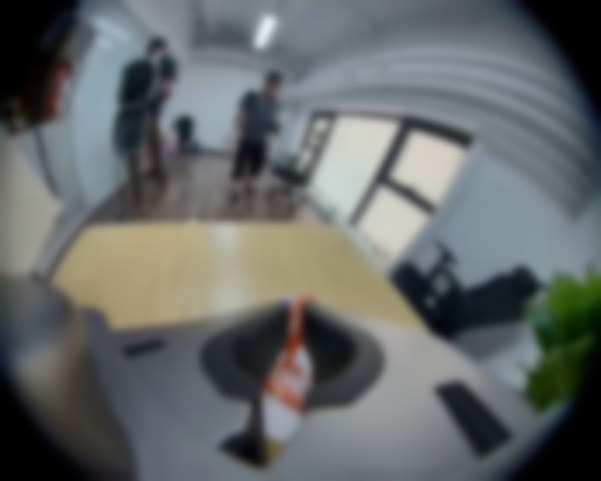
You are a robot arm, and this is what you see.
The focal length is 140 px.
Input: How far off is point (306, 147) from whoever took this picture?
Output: 11 feet
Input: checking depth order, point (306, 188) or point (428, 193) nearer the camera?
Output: Point (428, 193)
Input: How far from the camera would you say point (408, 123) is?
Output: 4 feet
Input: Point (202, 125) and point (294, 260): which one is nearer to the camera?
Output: Point (294, 260)
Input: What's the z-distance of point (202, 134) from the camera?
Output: 10 feet
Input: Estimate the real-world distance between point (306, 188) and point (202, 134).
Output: 11 feet
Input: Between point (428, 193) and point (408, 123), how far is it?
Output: 3 feet
